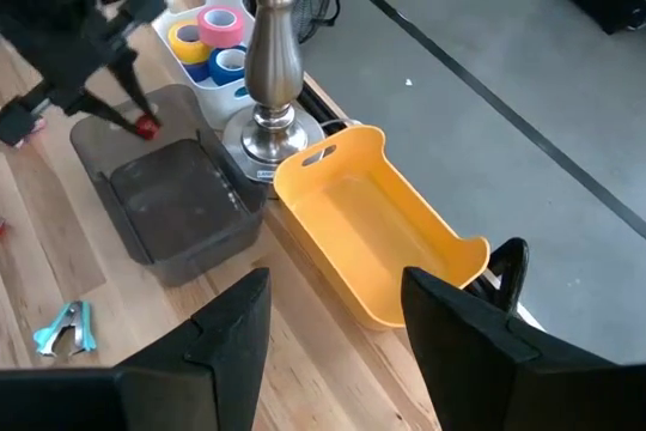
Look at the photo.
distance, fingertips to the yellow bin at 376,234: 35.2 cm
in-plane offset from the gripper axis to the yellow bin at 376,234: 7.1 cm right; 12.4 cm down
